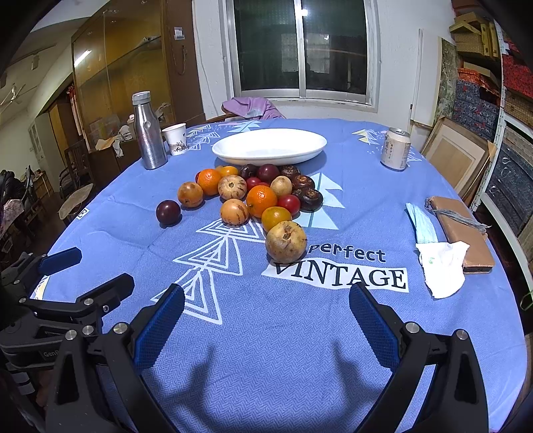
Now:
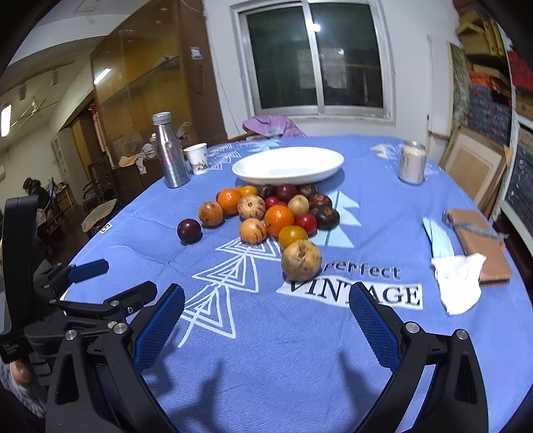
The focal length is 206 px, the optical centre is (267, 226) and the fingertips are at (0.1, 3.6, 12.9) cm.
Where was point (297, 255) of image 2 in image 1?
[283, 237]
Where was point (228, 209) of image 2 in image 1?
[208, 189]
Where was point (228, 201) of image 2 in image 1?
[208, 181]
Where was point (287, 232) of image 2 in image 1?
[271, 213]
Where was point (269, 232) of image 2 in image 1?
[251, 213]
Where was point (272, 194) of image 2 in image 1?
[253, 175]
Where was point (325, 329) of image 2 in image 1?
[313, 313]
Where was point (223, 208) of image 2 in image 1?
[203, 189]
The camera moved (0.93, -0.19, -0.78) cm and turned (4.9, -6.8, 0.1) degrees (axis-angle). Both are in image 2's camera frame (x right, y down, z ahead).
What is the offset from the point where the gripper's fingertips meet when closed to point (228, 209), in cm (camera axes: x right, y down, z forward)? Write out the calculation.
Same point in image 1: (208, 189)
Lens distortion: small
With the camera's turn undone = (208, 189) rotated by (-4.9, 6.8, -0.1) degrees = (234, 208)
Parallax in x = 234 − 228 = 6 px, too small to triangulate
Depth ≈ 35.1 cm
Right of the camera ≈ -6.8 cm
Down from the camera ≈ -3.1 cm
From the fingertips = (right, down, depth) − fingertips = (-6.8, -3.1, 35.1) − (0.1, 3.6, 12.9) = (-6.9, -6.7, 22.2) cm
Between the fingers? no
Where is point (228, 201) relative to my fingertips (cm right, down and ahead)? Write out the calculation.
Same point in image 1: (208, 181)
Lens distortion: small
With the camera's turn undone = (208, 181) rotated by (-4.9, 6.8, -0.1) degrees = (234, 200)
Parallax in x = 234 − 228 = 6 px, too small to triangulate
Depth ≈ 34.9 cm
Right of the camera ≈ -6.9 cm
Down from the camera ≈ -4.4 cm
From the fingertips = (right, down, depth) − fingertips = (-6.9, -4.4, 34.9) − (0.1, 3.6, 12.9) = (-7.0, -8.0, 22.0) cm
Between the fingers? no
